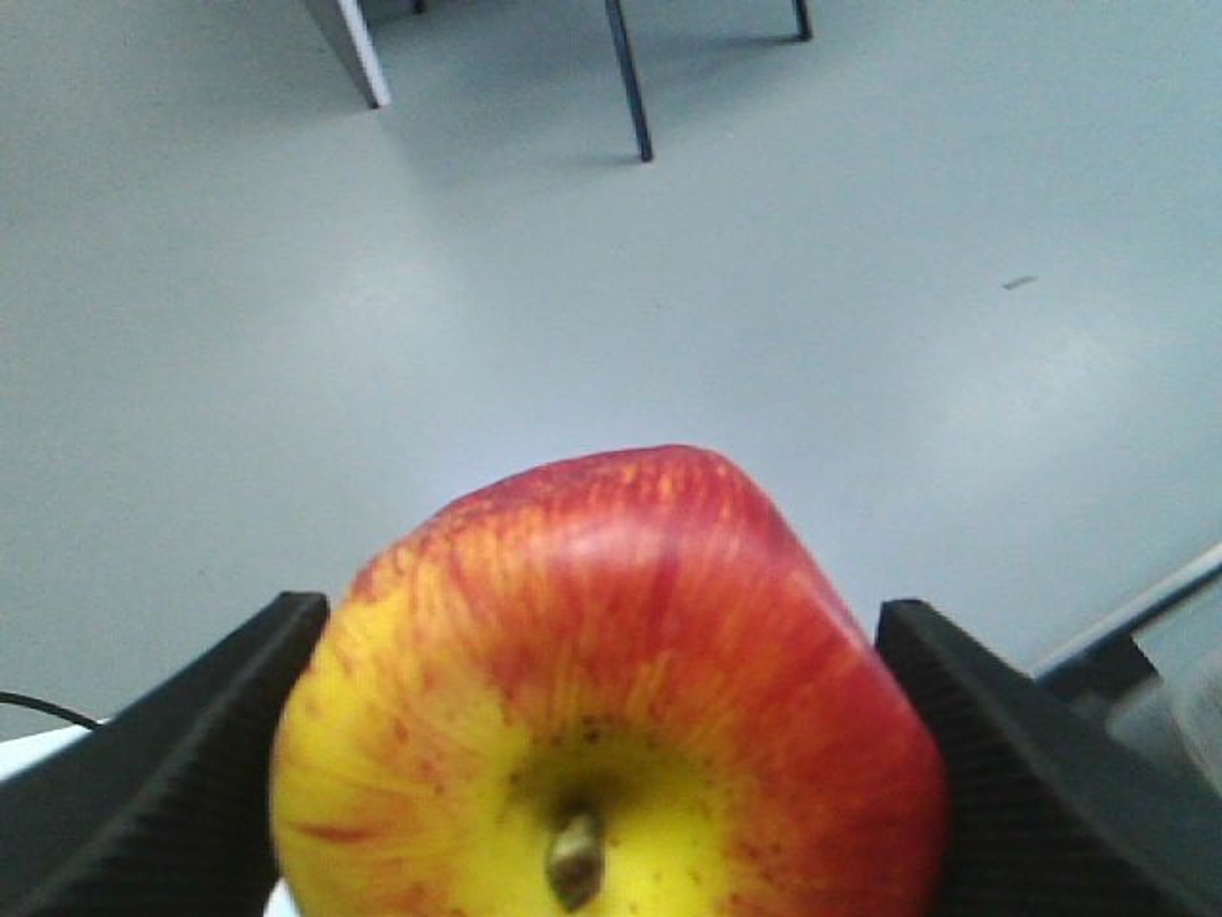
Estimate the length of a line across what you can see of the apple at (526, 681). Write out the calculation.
Physical size ~ 6.2 cm
Opposite edges: (300, 681), (894, 681)
Apparent size = 894 - 300 = 594 px
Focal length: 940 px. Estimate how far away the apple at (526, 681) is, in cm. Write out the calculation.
Distance = focal length * physical size / apparent size = 940 * 6.2 / 594 = 9.8 cm
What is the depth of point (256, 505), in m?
1.245
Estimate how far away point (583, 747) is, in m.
0.096
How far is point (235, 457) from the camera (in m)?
1.275
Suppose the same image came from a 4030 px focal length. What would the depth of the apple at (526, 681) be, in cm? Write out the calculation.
Distance = focal length * physical size / apparent size = 4030 * 6.2 / 594 = 42.1 cm
